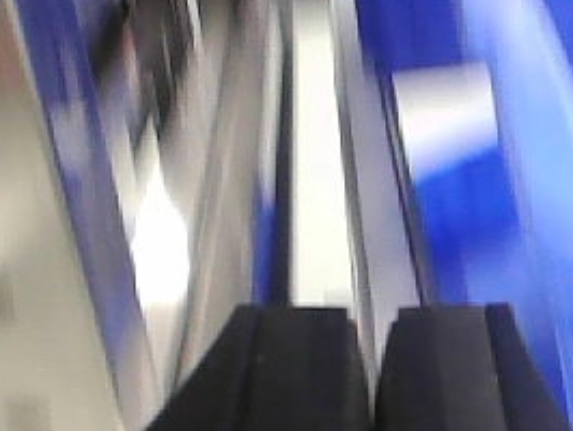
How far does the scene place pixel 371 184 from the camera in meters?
0.537

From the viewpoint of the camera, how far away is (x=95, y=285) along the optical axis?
0.931ft

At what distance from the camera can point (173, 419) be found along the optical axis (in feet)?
0.301

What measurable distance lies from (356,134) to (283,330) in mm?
479

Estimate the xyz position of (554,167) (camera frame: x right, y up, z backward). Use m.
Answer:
(0.053, 0.009, -0.210)

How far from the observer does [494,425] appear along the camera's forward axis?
0.297 feet

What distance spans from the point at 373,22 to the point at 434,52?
0.167 ft

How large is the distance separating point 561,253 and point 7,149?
12.9 cm

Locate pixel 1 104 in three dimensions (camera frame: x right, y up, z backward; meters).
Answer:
(-0.064, 0.025, -0.246)

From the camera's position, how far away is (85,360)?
292 millimetres

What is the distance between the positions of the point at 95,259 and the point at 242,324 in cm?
18.2

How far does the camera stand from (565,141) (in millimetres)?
218

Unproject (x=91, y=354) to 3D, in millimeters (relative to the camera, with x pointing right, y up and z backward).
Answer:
(-50, -35, -291)

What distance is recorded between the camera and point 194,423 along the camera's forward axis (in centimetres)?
9.1

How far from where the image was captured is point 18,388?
11.63 inches

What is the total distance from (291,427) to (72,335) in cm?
20.5

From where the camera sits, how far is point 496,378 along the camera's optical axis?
0.096m
